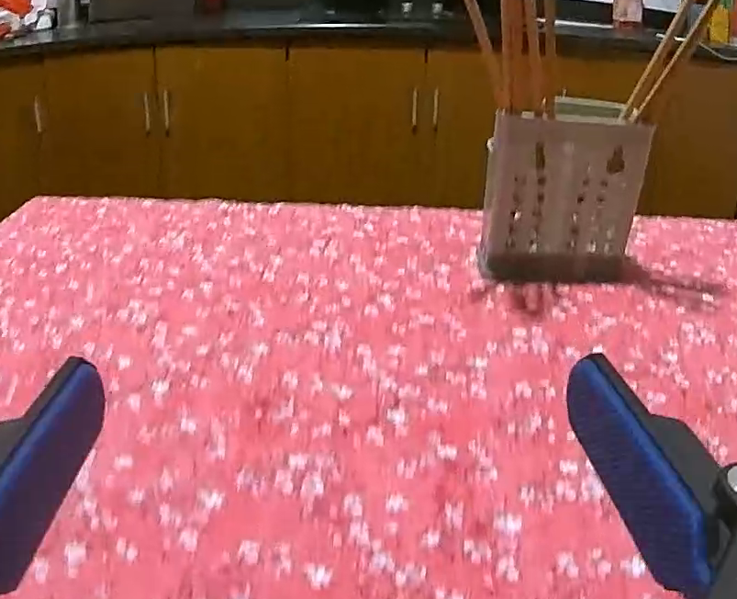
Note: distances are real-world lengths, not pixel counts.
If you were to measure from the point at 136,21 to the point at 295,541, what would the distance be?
1952mm

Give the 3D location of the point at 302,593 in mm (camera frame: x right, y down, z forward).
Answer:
(-27, 132, 226)

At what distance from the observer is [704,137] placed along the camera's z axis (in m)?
1.580

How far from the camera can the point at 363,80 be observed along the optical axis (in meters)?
1.468

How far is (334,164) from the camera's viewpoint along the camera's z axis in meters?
1.592

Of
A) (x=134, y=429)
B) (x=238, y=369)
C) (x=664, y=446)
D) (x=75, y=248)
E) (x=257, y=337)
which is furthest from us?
(x=75, y=248)

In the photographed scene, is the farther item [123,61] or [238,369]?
[123,61]

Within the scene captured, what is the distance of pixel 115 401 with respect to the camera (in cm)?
32.3

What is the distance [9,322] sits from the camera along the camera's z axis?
14.84 inches

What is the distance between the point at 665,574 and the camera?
0.237 feet

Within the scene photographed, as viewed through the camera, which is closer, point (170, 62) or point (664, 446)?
point (664, 446)

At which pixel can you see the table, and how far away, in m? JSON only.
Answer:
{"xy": [247, 435], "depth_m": 0.310}

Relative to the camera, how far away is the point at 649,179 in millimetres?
1653

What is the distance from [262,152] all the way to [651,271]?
127.6cm

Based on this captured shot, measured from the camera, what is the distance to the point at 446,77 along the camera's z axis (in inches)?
57.97

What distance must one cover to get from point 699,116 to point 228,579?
73.84 inches

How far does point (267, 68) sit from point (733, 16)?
5.671 feet

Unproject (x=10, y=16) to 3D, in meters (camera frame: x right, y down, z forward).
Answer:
(-1.400, -1.051, 1.664)
